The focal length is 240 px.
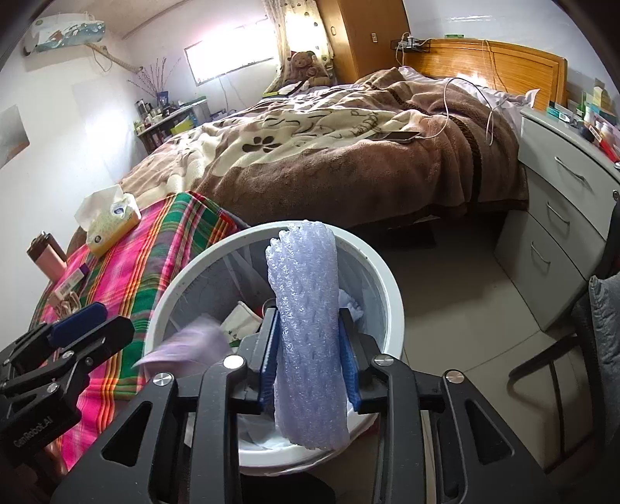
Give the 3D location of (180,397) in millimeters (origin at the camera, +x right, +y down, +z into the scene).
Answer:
(-40, 46, 61)

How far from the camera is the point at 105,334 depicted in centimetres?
9.5

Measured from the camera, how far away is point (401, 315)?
0.159m

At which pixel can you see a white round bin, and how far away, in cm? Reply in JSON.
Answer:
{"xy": [194, 279], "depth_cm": 25.9}

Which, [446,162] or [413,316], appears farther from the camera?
[413,316]

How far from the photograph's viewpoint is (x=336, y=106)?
2.651ft

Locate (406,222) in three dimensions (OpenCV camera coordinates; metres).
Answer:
(0.266, -0.090, 0.575)

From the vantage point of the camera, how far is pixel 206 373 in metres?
0.071

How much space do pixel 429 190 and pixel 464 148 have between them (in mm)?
168

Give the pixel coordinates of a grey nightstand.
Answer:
(562, 217)

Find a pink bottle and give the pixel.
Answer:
[49, 256]

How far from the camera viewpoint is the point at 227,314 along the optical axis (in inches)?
11.67

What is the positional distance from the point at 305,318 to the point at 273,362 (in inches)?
0.95

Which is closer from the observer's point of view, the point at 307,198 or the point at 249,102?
the point at 307,198

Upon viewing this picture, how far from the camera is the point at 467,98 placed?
498 millimetres

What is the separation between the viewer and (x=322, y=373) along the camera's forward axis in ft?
0.302

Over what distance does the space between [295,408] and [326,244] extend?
80 mm

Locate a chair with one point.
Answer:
(574,349)

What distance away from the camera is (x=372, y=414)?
0.118 m

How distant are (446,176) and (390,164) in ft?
0.518

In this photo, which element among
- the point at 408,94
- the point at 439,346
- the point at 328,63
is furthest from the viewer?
the point at 328,63
